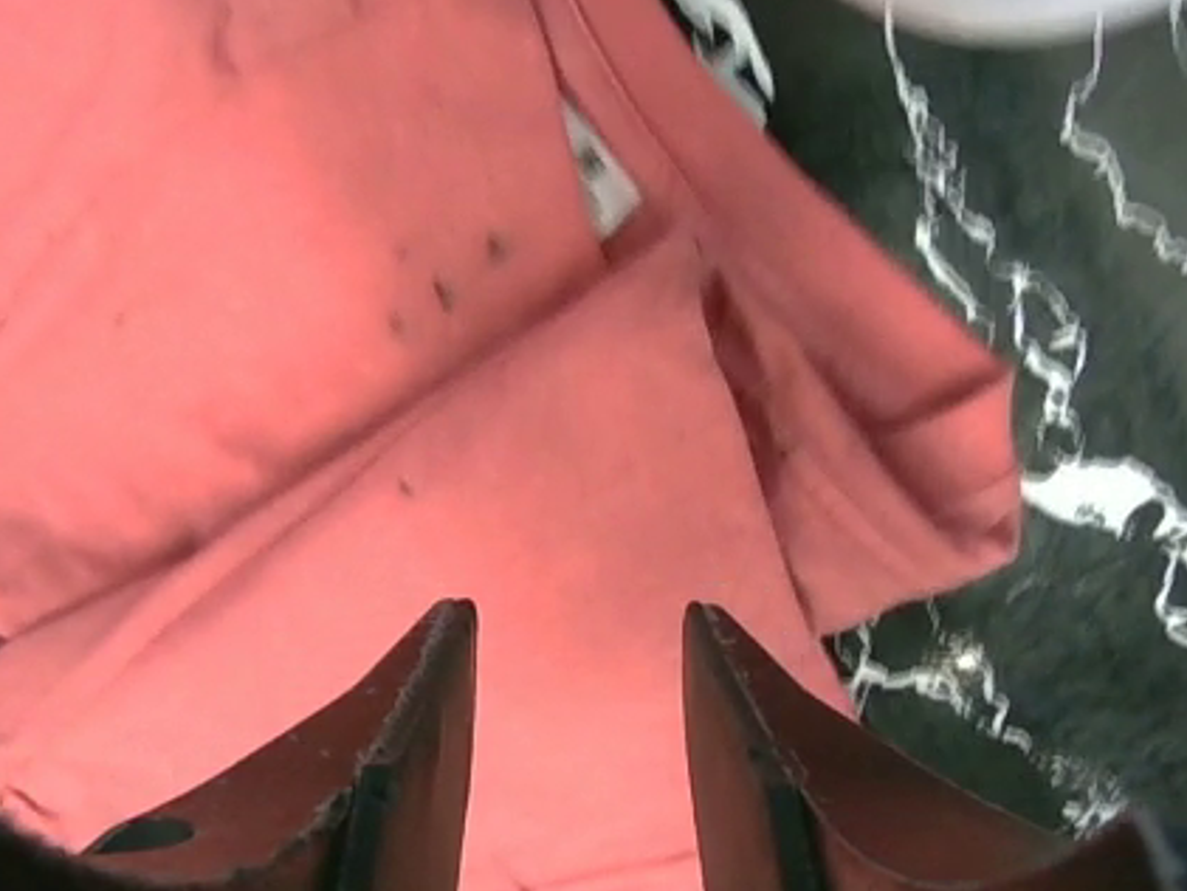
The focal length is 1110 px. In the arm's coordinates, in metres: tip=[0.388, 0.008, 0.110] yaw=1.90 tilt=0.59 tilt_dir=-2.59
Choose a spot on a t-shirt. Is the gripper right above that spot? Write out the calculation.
T-shirt: pixel (210, 224)
Spot straight below the gripper: (638, 471)
Offset right in the image ~ -0.092 m
Offset up in the image ~ 0.048 m
Image right, in the arm's axes = (cos(yaw), sin(yaw)) = (cos(1.90), sin(1.90)) = (-0.323, 0.946)
Image up, in the arm's axes = (-sin(yaw), cos(yaw)) = (-0.946, -0.323)
Move = offset right * image right + offset up * image up = -0.092 * (-0.323, 0.946) + 0.048 * (-0.946, -0.323) = (-0.016, -0.103) m
Target = tip + move = (0.388, 0.008) + (-0.016, -0.103) = (0.372, -0.095) m
Distance to move = sqrt((-0.016)**2 + (-0.103)**2) = 0.104 m
Lined up (within 0.02 m)? 0.104 >= 0.02, so no
